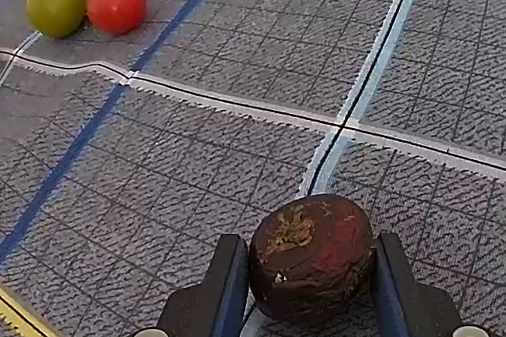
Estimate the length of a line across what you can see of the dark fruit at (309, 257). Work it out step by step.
Actual span: about 3.0 cm
Endpoints: (308, 196), (312, 321)
Span in the image = sqrt((312 - 308)^2 + (321 - 196)^2) = 125 px
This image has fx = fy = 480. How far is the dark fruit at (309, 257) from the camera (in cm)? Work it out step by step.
Distance from the camera = focal length * actual span / span in the image = 480 * 3.0 / 125 = 11.5 cm
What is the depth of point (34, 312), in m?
0.14
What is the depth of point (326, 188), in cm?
14.7
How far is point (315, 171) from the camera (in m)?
0.15
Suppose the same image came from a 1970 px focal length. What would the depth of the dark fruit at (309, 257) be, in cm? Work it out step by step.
Distance from the camera = focal length * actual span / span in the image = 1970 * 3.0 / 125 = 47.3 cm
